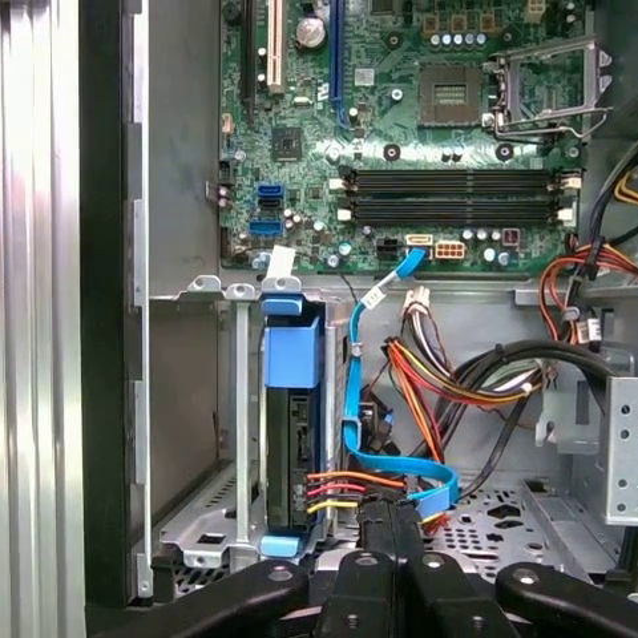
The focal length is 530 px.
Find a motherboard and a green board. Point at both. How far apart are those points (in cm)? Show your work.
Motherboard: at (392, 126), depth ~ 35.9 cm
Green board: at (291, 140), depth ~ 36.4 cm
Difference across the image ~ 7.0 cm
Depth difference = 36.4 - 35.9 = 0.5 cm
Total distance = sqrt(difference across the image**2 + depth difference**2) = sqrt(7.0**2 + 0.5**2) = 7.0 cm
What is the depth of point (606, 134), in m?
0.35
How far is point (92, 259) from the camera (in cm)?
21.8
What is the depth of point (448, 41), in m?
0.35
